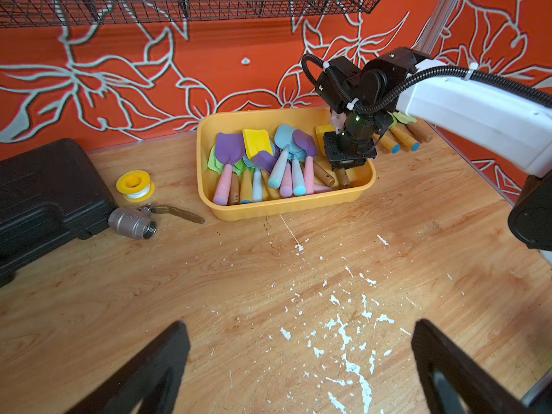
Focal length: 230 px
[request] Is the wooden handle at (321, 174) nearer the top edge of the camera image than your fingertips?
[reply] yes
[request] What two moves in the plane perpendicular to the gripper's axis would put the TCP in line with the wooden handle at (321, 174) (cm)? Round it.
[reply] right by 5 cm, down by 10 cm
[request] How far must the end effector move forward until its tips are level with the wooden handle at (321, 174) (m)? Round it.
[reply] 0.43 m
